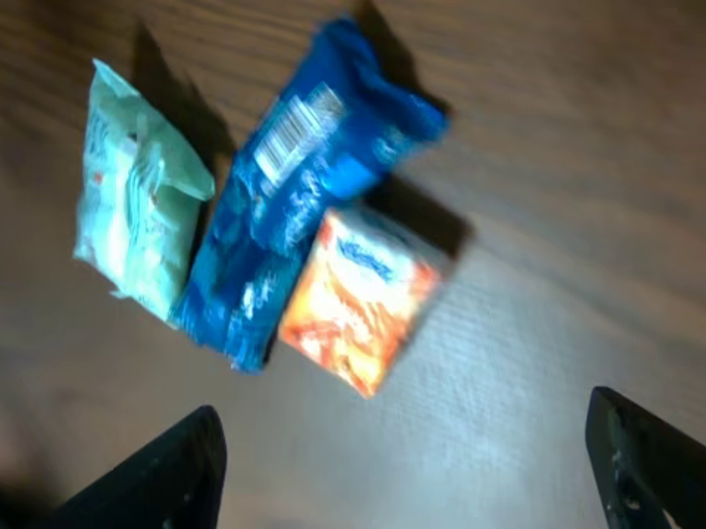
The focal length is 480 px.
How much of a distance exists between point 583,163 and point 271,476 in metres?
0.258

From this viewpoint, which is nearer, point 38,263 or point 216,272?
point 216,272

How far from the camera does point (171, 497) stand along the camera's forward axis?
7.7cm

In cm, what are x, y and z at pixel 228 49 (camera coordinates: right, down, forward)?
(-5.8, -10.1, 22.8)

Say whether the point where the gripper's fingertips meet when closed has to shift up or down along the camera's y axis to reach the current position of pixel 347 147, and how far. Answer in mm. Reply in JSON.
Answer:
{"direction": "up", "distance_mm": 80}

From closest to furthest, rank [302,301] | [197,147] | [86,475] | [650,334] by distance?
[650,334]
[302,301]
[197,147]
[86,475]

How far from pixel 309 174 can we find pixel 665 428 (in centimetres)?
15.2

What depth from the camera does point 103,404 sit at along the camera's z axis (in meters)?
0.369

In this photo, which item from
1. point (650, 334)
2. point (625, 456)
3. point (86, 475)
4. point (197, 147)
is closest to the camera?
point (625, 456)

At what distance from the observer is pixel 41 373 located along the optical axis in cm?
39.7

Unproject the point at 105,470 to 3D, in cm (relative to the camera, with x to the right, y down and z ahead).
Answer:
(-19.8, 16.6, 39.9)

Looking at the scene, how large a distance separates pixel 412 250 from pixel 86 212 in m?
0.183

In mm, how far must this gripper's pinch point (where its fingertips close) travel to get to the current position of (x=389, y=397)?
155

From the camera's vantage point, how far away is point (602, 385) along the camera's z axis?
192 millimetres

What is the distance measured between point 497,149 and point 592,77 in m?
0.041

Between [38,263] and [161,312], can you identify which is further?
[38,263]

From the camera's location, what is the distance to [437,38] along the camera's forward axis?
0.183 m

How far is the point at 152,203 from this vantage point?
0.230m

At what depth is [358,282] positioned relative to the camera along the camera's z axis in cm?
19.8

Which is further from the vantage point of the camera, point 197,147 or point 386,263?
point 197,147

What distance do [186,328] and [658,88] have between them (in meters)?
0.238

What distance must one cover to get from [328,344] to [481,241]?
0.268 feet

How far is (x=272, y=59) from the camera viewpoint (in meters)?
0.219

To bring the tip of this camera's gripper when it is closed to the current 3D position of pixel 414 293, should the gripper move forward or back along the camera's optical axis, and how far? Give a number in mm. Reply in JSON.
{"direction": "forward", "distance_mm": 95}

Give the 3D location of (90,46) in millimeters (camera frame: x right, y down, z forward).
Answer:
(-142, -119, 269)

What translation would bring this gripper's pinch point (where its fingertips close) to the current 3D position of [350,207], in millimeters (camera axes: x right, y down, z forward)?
(-8, -58, 107)

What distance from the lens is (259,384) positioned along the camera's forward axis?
0.286 meters
